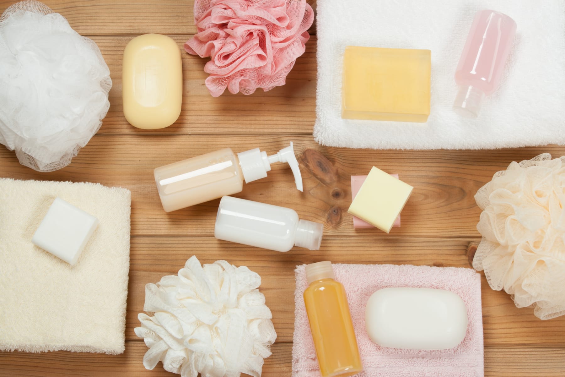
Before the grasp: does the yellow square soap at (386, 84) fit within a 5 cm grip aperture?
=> nope
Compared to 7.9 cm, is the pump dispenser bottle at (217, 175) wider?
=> nope
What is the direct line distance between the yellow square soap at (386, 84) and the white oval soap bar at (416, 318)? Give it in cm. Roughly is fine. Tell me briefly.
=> Looks like 20 cm.
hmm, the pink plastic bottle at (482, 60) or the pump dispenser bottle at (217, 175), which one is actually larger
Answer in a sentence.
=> That's the pump dispenser bottle.
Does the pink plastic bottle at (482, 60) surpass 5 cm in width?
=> nope
